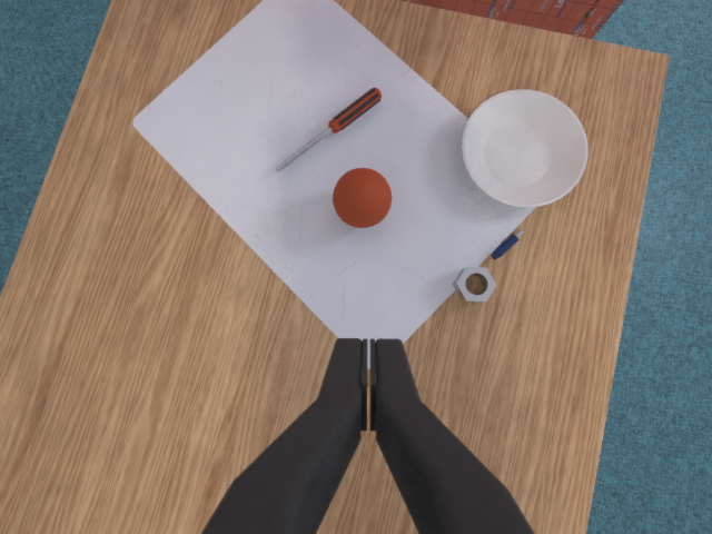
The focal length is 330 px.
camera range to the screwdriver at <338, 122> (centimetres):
40.2
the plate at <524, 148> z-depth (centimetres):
40.3
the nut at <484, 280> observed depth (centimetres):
37.8
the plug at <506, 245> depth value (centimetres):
38.4
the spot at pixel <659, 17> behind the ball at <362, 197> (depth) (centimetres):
93.4
